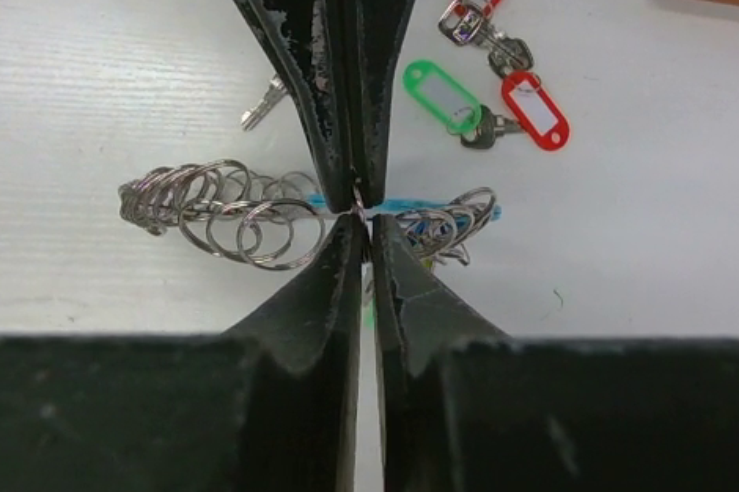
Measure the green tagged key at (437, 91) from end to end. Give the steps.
Real size ≈ 4.9 cm
Edges: (409, 64), (475, 127)
Size in pixels = √((475 - 409)² + (127 - 64)²) = 91 px
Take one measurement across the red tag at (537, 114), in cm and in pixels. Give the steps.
Real size ≈ 4.8 cm
Edges: (511, 73), (559, 147)
Size in pixels = √((559 - 511)² + (147 - 73)²) = 88 px
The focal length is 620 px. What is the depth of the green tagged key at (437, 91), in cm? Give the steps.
Distance = focal length × real size / size in pixels = 620 × 4.9 / 91 = 33.4 cm
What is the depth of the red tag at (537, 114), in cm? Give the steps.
Distance = focal length × real size / size in pixels = 620 × 4.8 / 88 = 33.8 cm
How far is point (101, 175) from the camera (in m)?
0.299
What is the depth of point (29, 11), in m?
0.306
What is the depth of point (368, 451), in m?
0.111
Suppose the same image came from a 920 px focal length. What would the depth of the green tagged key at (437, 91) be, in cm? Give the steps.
Distance = focal length × real size / size in pixels = 920 × 4.9 / 91 = 49.5 cm
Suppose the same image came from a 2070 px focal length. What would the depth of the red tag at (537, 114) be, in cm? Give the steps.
Distance = focal length × real size / size in pixels = 2070 × 4.8 / 88 = 112.9 cm
